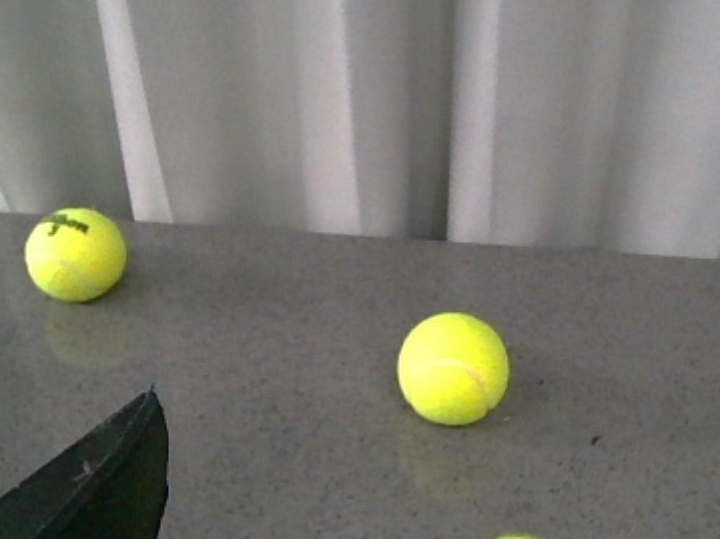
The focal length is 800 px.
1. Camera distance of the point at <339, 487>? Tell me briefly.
Measured from the camera, the point at <339, 487> is 45.5 cm away.
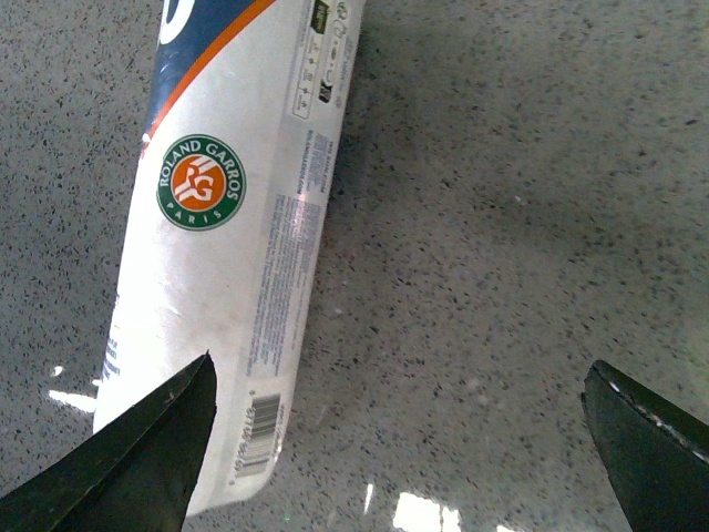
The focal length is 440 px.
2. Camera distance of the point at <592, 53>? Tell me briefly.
Measured from the camera, the point at <592, 53> is 18.3 cm away.
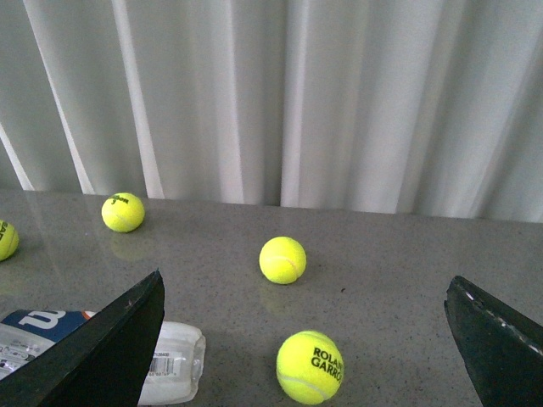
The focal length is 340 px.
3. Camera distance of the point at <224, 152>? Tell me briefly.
Measured from the camera, the point at <224, 152> is 64.8 cm away.
